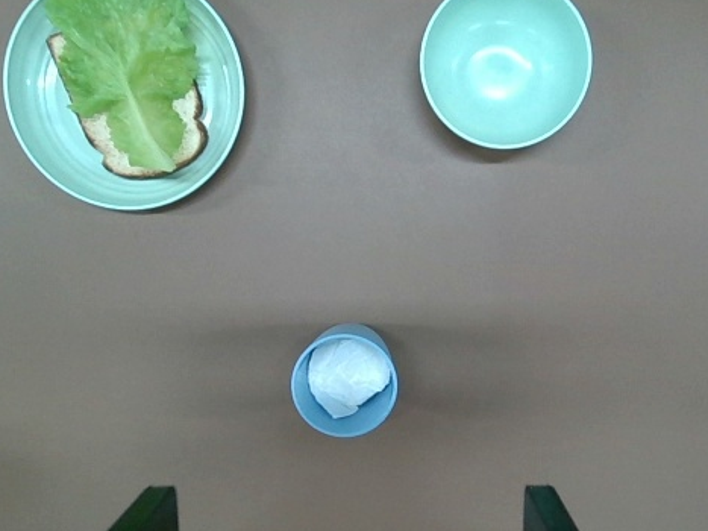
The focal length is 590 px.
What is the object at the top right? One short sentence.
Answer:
It is an empty pale green bowl.
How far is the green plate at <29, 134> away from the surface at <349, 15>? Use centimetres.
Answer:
29.1 centimeters.
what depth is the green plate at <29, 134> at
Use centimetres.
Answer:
51.6 centimeters.
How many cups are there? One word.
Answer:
One
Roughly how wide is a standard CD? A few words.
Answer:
About 12 centimetres
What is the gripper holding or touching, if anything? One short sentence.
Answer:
The gripper isn't holding or touching anything.
